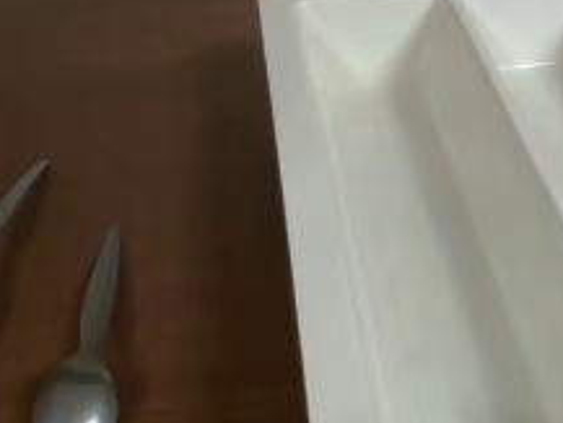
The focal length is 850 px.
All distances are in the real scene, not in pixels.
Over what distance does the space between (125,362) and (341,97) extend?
18.7cm

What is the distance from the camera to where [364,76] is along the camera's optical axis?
433 mm

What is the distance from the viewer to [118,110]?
0.441m

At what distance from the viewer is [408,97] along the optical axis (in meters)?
0.424

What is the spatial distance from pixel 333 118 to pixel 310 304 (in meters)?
0.179

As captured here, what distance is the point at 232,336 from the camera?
0.313 metres

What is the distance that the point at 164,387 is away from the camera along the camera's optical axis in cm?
29.5

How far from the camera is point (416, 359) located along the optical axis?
0.975 ft

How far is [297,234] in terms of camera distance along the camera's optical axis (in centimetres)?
27.8

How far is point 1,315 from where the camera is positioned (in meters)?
0.328

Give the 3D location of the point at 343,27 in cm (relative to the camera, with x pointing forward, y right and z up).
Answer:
(42.5, 3.0, 9.1)

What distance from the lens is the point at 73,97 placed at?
0.457 m

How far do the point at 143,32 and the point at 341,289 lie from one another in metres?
0.299

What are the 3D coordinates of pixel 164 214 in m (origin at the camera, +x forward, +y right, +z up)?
(0.372, -0.052, -0.001)

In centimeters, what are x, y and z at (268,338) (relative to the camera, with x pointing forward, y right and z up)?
(31.1, -0.5, -4.7)

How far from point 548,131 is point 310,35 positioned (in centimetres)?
12.3

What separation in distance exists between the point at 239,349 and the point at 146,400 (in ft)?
0.128

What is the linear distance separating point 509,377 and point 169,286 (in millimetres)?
134
